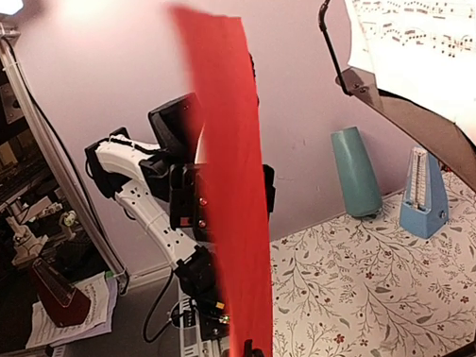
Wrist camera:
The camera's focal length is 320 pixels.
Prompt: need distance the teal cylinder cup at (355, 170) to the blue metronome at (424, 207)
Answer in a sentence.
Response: From the teal cylinder cup at (355, 170) to the blue metronome at (424, 207) it is 18.8 centimetres.

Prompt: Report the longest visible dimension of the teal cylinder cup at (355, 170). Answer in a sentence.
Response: The object referred to as the teal cylinder cup at (355, 170) is roughly 21.6 centimetres long.

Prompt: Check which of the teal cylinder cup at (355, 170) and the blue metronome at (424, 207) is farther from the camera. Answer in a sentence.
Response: Comparing how far the teal cylinder cup at (355, 170) and the blue metronome at (424, 207) are from the camera, the farther is the teal cylinder cup.

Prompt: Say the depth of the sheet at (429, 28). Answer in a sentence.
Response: The sheet at (429, 28) has a depth from the camera of 13.9 centimetres.

